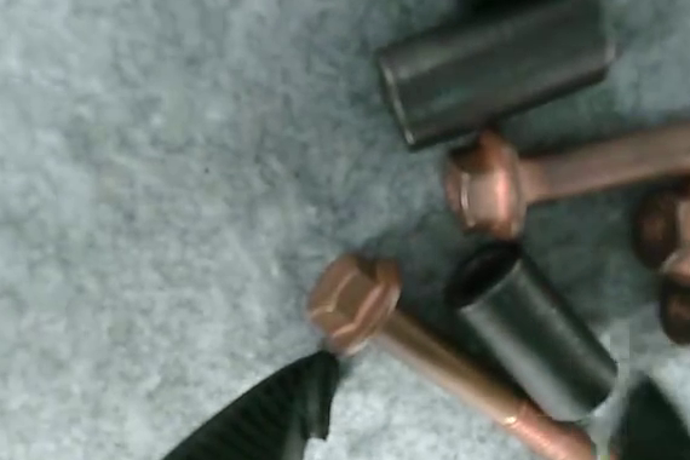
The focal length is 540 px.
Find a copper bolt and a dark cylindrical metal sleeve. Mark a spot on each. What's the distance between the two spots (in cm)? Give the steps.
Copper bolt: pixel (492, 183), depth: about 8.9 cm
Dark cylindrical metal sleeve: pixel (499, 292), depth: about 9.4 cm
Gap in the image plane: about 1.8 cm
Depth gap = 9.4 - 8.9 = 0.5 cm
Distance = sqrt(gap in the image plane^2 + depth gap^2) = sqrt(1.8^2 + 0.5^2) = 1.9 cm
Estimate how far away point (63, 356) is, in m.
0.106
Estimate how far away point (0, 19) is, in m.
0.085
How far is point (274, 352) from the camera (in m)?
0.107
